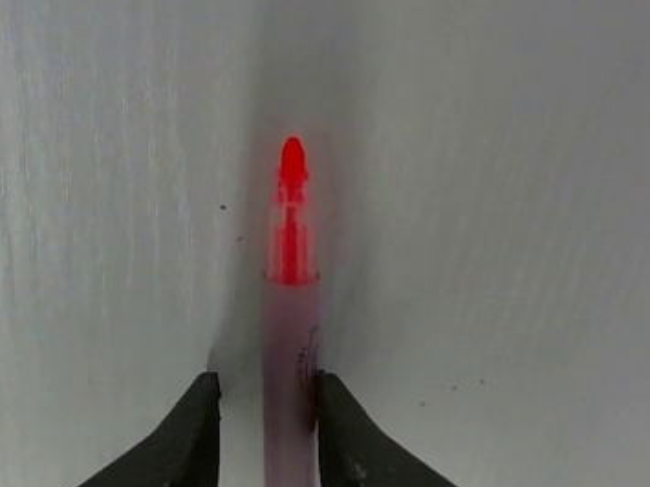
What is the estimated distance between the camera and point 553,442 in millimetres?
168

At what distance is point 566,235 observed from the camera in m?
0.147

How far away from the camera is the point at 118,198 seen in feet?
0.429

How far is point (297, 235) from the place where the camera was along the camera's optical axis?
136mm

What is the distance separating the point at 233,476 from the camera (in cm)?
16.0

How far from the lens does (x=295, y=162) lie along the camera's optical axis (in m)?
0.132

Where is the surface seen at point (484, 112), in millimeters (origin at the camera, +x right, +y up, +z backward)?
(29, 24, -134)

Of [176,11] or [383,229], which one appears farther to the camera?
[383,229]

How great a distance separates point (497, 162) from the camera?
0.139 metres

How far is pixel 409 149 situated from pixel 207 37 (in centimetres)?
4.1

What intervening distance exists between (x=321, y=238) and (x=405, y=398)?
0.143 ft

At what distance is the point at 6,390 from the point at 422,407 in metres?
0.089

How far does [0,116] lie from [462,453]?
0.398 ft

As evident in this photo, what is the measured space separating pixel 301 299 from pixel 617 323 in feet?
0.230

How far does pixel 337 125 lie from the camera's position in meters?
0.132

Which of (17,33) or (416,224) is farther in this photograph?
(416,224)

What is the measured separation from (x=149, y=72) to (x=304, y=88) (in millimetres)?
27

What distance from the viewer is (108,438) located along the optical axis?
151mm

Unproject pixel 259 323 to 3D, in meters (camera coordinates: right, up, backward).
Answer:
(-0.014, -0.016, -0.145)

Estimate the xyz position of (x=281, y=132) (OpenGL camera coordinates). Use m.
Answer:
(-0.008, 0.020, -0.130)

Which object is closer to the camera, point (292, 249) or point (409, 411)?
point (292, 249)
